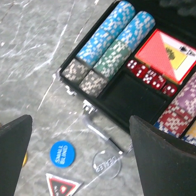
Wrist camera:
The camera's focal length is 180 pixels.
1. Is the fingertip distance to the tiny red dice @ (151, 76) shorter than 30 centimeters? Yes or no?
Yes
2. how much do we shift the wrist sideways to center the fingers on the chip rows @ (106, 45)
4.2 centimeters to the right
3. Robot, how far are your fingertips from the red card deck @ (168, 55)?
~23.5 centimeters
4. How far in front of the tool tip does the chip rows @ (106, 45) sit along the gripper's pointing direction, ignoring sideways offset?
~20.6 centimeters
